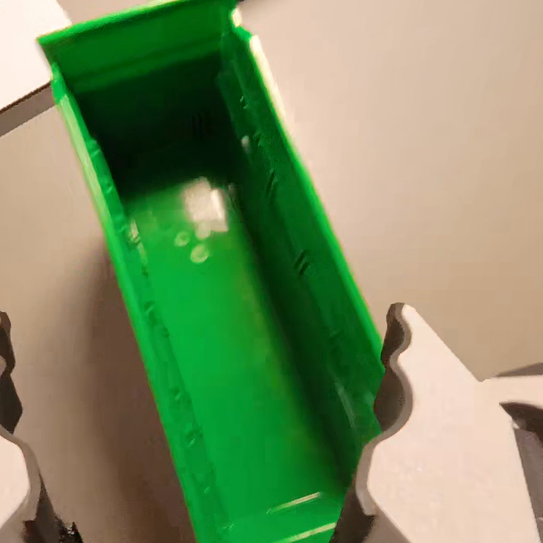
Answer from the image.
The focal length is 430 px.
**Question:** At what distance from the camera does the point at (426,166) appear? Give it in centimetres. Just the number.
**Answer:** 41.7

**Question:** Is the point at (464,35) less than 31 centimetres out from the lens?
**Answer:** No

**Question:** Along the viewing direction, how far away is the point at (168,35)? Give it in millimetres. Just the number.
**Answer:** 252

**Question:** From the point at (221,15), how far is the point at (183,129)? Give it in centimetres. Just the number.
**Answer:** 7.5

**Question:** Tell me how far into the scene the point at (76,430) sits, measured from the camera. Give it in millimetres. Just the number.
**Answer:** 297

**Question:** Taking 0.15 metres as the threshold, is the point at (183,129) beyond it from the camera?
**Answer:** Yes

